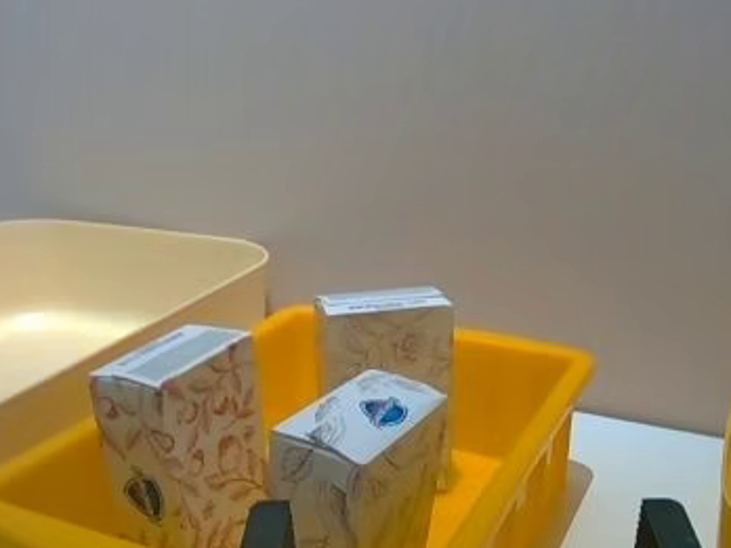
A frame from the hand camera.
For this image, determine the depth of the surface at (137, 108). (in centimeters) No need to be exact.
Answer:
60 centimeters
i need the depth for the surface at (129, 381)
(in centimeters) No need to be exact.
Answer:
31 centimeters
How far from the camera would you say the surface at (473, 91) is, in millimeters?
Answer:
492 millimeters
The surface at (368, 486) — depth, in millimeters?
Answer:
253 millimeters
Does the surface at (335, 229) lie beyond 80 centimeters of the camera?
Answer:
No
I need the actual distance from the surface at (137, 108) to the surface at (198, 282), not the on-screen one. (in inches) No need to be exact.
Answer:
5 inches
